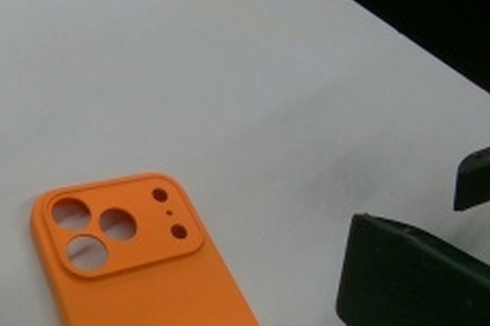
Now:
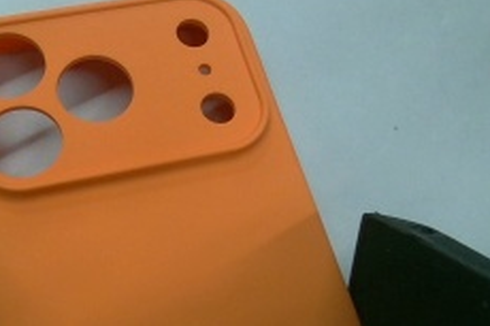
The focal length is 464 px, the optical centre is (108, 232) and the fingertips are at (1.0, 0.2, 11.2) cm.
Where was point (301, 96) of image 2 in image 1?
[214, 224]
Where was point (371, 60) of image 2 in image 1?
[246, 205]
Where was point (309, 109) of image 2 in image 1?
[219, 231]
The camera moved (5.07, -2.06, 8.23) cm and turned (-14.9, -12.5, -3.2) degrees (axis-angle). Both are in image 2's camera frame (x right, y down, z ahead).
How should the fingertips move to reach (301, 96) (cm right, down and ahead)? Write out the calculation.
Match in image 1: (214, 224)
Lens distortion: small
Without the rotation = (214, 224) rotated by (14.9, 12.5, 3.2) degrees = (339, 104)
Parallax in x = 339 - 301 = 38 px
Pixels from centre = 339 - 108 = 231 px
Depth = (focal length * move right - pixels from centre * move ahead) / parallax = (464 * 5.07 - 231 * 8.23) / 38 = (2352.48 - 1901.13) / 38 = 451.35 / 38 = 11.9 cm
Right of the camera = (x - centre x) * depth / focal length = (301 - 108) * 11.9 / 464 = 4.9 cm
Down from the camera = (y - centre y) * depth / focal length = (96 - 232) * 11.9 / 464 = -3.5 cm
Offset = (right, down, depth) - fingertips = (4.9, -3.5, 11.9) - (1.0, 0.2, 11.2) = (3.9, -3.7, 0.7) cm
Is that point where the fingertips would close? no
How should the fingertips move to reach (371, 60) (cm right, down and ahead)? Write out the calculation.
Match in image 1: (246, 205)
Lens distortion: small
Without the rotation = (246, 205) rotated by (14.9, 12.5, 3.2) degrees = (383, 82)
Parallax in y = 82 - 60 = 22 px
Pixels from centre = 82 - 232 = -150 px
Depth = (focal length * move down - pixels from centre * move ahead) / parallax = (464 * (-2.06) - (-150) * 8.23) / 22 = (-955.84 - (-1234.5)) / 22 = 278.66 / 22 = 12.7 cm
Right of the camera = (x - centre x) * depth / focal length = (371 - 108) * 12.7 / 464 = 7.2 cm
Down from the camera = (y - centre y) * depth / focal length = (60 - 232) * 12.7 / 464 = -4.7 cm
Offset = (right, down, depth) - fingertips = (7.2, -4.7, 12.7) - (1.0, 0.2, 11.2) = (6.2, -4.9, 1.5) cm
Is that point where the fingertips would close? no
